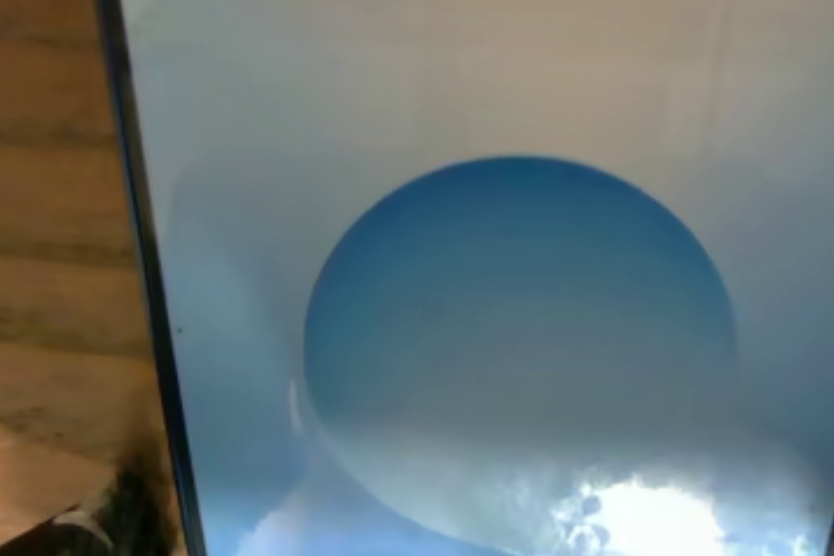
The lateral shift required before the jaws line up with the phone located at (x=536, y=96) is 0.4 cm to the right.
The z-distance from the camera to the phone is 6.6 cm.
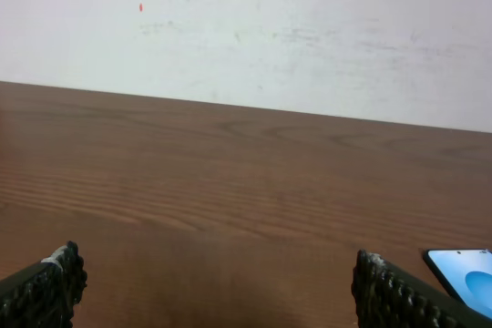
The lateral shift required before the jaws line up with the phone is 24.6 cm to the right.
The z-distance from the camera to the phone is 28.8 cm.
